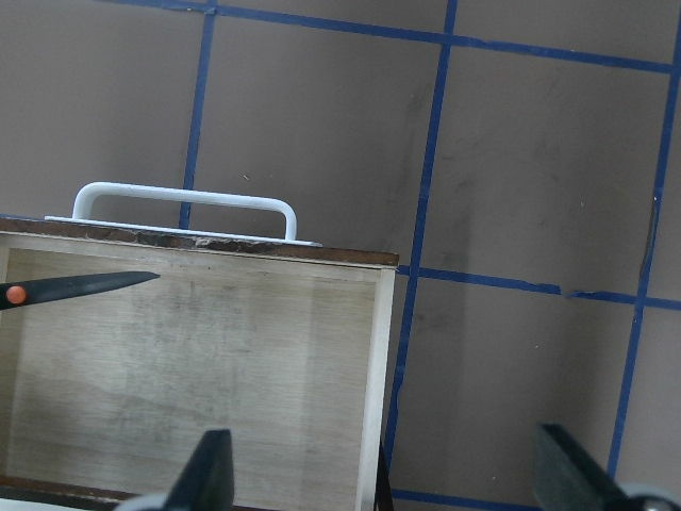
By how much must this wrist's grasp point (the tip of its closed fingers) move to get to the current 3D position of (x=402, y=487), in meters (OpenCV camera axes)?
(0.049, 0.189, 0.363)

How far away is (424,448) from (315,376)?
19.9 cm

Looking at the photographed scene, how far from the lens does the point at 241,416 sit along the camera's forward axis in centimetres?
39.0

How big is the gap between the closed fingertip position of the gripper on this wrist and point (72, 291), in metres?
0.238

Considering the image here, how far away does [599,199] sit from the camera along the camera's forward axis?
50.8 centimetres

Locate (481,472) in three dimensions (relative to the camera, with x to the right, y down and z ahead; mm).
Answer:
(143, 233, 521)

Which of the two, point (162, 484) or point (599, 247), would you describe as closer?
point (162, 484)

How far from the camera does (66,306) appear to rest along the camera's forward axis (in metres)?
0.393

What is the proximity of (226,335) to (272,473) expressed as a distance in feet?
0.375

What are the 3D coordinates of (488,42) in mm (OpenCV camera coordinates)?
(145, -214, 500)

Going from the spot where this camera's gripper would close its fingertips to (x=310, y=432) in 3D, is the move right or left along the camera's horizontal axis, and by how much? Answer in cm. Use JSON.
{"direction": "left", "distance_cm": 4.0}

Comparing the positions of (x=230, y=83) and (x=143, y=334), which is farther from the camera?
(x=230, y=83)

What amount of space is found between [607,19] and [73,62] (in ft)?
1.795

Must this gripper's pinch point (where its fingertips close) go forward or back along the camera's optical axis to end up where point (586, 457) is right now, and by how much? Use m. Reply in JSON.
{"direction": "back", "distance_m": 0.037}

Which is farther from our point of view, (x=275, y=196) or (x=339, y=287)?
(x=275, y=196)

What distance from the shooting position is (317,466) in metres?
0.390

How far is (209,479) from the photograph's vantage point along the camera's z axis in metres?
0.120

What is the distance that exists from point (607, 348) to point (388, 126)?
0.326 metres

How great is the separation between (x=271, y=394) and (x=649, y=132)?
454 mm

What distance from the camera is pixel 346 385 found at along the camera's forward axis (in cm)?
39.4

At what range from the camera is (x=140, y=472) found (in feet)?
1.278

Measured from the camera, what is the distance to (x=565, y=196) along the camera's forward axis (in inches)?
19.98

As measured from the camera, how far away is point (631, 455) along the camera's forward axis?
1.705 feet

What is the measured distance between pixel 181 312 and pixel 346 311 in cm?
13.3

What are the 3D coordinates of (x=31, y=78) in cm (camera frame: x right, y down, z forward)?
(-32.5, -18.0, 50.4)
